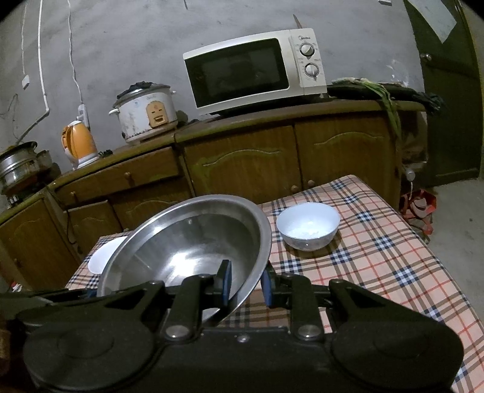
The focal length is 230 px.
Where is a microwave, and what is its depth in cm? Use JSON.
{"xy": [251, 70], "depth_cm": 64.7}
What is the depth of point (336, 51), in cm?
89.0
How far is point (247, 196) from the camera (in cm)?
78.7
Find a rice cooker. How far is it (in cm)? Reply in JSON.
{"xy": [143, 108], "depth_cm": 79.8}
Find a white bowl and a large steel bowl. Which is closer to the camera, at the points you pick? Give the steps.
White bowl: pixel (308, 227), depth ≈ 48.1 cm
Large steel bowl: pixel (187, 239), depth ≈ 21.6 cm
Depths: 21.6 < 48.1
Closer to the camera: large steel bowl
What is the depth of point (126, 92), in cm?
78.6
